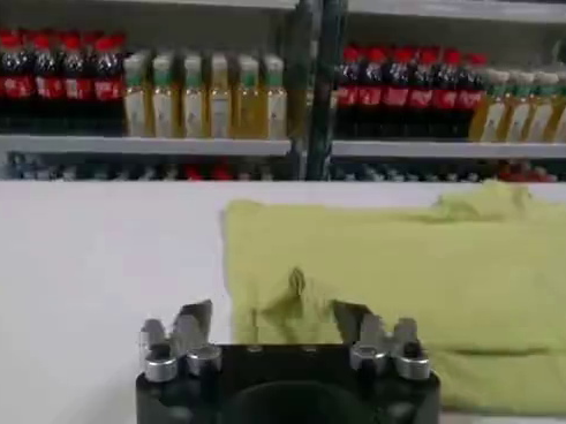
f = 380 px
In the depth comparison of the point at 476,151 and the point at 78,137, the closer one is the point at 78,137.
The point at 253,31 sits 1.201 metres from the camera.
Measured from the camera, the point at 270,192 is 0.499 metres away.
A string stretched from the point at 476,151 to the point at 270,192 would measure 0.870 metres.
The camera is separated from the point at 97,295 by 0.278 metres.
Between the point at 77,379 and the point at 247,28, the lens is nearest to the point at 77,379.
